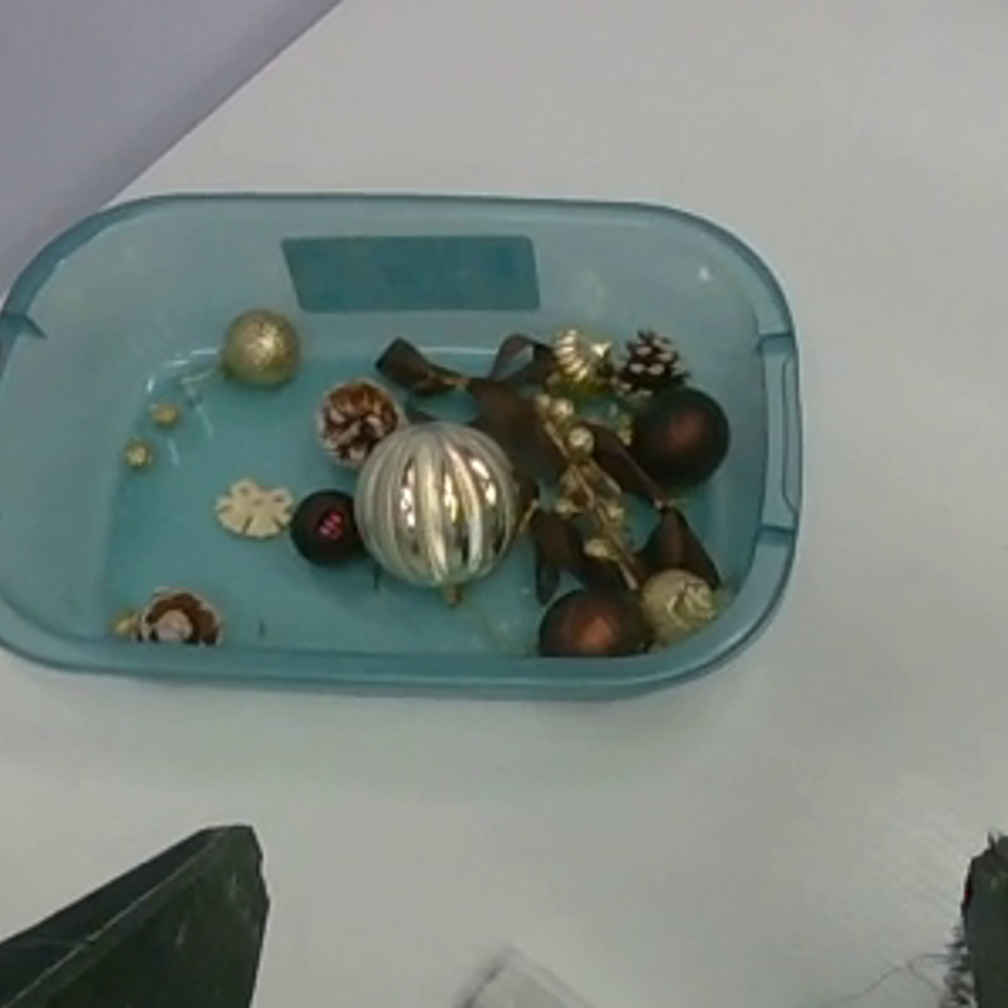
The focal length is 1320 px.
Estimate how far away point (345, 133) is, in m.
0.76
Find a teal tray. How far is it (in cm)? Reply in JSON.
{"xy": [58, 534], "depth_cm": 62.0}
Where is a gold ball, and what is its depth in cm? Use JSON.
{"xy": [261, 348], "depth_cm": 66.2}
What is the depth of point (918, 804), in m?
0.59
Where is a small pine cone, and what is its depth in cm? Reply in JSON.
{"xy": [359, 412], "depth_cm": 63.5}
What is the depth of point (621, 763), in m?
0.60
